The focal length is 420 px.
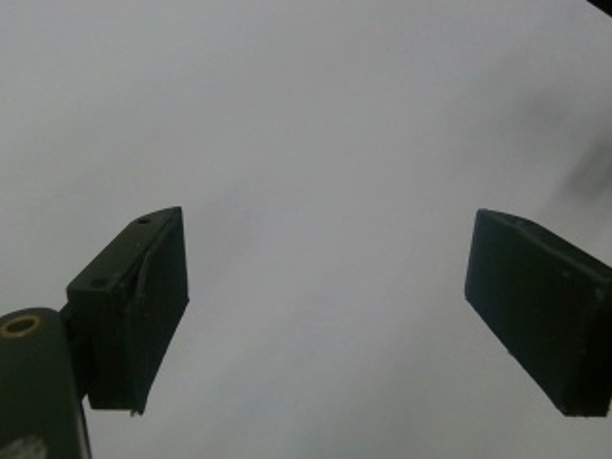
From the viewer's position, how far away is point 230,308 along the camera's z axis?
0.213 metres

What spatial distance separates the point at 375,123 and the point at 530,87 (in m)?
0.153

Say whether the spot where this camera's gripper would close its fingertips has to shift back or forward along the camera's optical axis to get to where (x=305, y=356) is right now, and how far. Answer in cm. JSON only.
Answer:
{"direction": "forward", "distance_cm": 10.0}

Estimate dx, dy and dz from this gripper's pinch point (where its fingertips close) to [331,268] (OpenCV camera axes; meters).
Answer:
(0.010, 0.020, 0.124)

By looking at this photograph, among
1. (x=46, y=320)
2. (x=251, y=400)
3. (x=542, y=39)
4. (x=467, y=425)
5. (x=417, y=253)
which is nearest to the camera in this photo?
(x=46, y=320)

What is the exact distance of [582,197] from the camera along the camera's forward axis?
0.310m

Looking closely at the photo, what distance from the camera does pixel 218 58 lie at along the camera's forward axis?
28.2 centimetres

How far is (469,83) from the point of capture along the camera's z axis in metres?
0.334

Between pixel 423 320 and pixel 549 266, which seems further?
pixel 423 320

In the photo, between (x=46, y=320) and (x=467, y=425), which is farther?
(x=467, y=425)

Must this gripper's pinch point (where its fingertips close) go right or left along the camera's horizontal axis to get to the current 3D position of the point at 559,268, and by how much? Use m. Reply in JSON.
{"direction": "right", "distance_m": 0.042}

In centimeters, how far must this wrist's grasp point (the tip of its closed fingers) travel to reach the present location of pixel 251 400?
12.1

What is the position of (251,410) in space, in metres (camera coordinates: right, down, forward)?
(-0.026, 0.086, 0.196)

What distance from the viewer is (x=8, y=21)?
10.03 inches

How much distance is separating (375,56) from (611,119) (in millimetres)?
206

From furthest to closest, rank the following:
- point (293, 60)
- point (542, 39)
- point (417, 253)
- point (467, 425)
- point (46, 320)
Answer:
point (542, 39) > point (293, 60) > point (417, 253) > point (467, 425) > point (46, 320)

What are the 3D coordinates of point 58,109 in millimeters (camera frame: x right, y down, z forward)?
(-147, -71, 237)

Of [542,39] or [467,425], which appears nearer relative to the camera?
[467,425]

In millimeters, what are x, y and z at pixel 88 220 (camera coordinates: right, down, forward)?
(-116, -5, 214)

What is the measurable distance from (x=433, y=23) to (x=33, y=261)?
0.344 metres

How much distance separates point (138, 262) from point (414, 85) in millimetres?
291

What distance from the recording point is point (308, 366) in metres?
0.211

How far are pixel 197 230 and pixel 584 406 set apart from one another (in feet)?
0.619

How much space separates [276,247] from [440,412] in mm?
122

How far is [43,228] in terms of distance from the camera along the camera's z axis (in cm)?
20.7

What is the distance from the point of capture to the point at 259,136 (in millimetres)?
263

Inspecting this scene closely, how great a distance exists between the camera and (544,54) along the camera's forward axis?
0.371m
